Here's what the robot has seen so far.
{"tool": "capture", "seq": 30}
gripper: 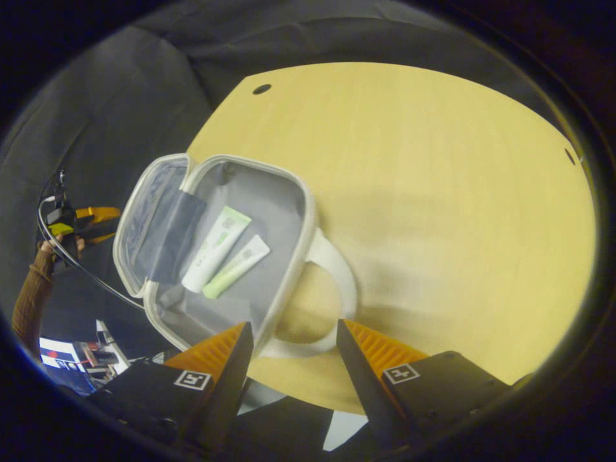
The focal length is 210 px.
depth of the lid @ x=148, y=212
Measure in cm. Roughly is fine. 33 cm
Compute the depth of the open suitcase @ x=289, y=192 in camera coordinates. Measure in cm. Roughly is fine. 26 cm
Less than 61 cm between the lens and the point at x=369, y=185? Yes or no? yes
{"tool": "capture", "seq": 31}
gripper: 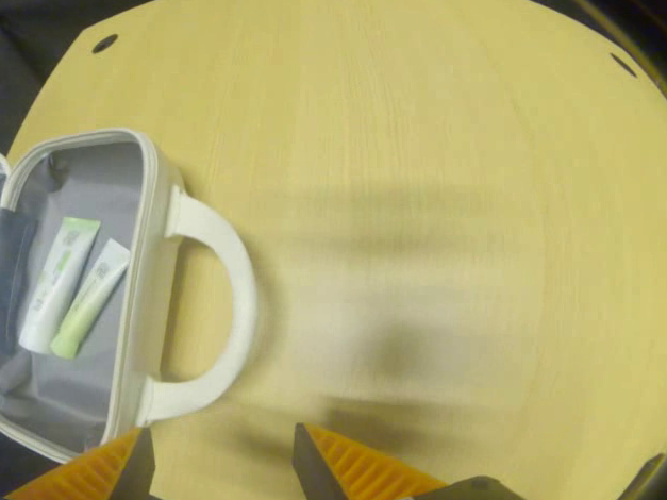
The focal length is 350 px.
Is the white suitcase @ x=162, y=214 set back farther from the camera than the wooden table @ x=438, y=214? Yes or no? no
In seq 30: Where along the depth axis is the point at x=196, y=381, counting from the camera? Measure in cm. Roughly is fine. 6 cm
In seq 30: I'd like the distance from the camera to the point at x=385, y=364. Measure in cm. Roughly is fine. 8 cm
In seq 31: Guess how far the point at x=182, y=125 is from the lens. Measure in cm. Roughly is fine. 28 cm
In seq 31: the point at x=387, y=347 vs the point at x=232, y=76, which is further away the point at x=232, y=76
